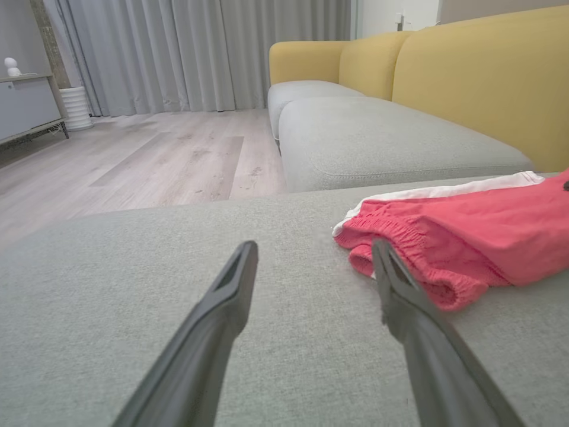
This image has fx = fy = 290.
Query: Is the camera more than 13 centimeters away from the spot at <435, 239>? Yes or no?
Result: yes
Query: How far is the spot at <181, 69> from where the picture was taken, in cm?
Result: about 330.7 centimeters
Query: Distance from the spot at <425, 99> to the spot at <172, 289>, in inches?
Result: about 50.9 inches
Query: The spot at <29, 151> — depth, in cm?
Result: about 221.2 centimeters
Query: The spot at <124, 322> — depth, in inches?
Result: about 8.6 inches
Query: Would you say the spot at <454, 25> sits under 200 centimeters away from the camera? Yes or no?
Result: yes
